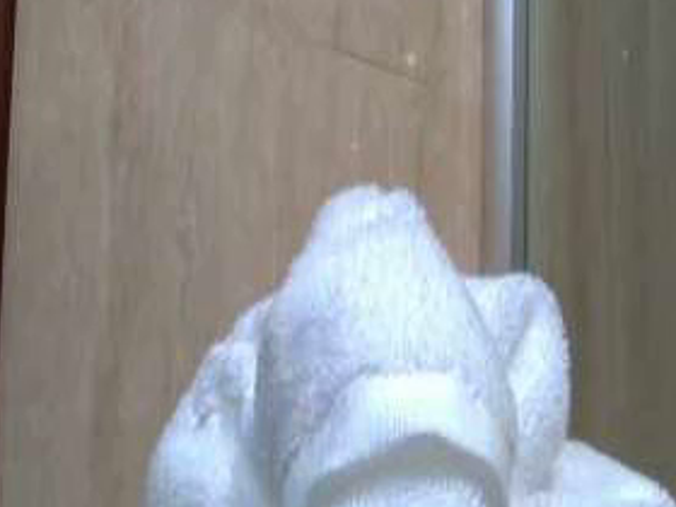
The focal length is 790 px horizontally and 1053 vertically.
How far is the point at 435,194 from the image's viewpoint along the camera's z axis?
2.766 ft

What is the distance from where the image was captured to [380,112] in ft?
2.639

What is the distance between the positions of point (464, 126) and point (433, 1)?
106 millimetres

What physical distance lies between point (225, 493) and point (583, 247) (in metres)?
0.807

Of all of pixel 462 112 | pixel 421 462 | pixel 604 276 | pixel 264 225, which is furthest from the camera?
pixel 604 276

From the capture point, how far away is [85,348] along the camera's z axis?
618 mm

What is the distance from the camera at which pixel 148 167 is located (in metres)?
0.661

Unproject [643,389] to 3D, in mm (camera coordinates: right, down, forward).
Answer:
(404, 136, 1031)

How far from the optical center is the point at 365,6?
0.806m

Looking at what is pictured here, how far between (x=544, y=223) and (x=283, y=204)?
1.084 feet

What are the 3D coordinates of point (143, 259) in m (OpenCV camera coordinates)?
(-0.161, 0.004, 0.652)

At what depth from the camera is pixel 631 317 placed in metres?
1.021

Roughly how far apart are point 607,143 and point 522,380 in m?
0.851

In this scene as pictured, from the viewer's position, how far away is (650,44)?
1.070 m

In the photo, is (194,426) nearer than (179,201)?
Yes

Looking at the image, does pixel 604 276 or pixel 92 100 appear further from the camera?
pixel 604 276

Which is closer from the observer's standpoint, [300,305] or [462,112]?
[300,305]

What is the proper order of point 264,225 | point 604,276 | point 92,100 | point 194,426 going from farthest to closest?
point 604,276 → point 264,225 → point 92,100 → point 194,426

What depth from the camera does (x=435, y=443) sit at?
18.5 centimetres

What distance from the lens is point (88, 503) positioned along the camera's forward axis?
1.992 feet

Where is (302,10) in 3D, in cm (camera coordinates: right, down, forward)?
(-3.4, -17.3, 76.4)

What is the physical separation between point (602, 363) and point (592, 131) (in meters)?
0.218

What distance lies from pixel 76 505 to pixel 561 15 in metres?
0.697
